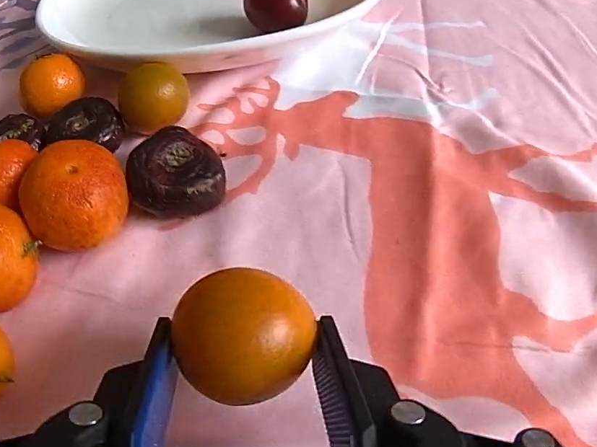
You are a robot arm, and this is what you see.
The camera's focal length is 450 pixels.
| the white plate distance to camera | 0.284 m |
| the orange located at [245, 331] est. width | 0.036 m |
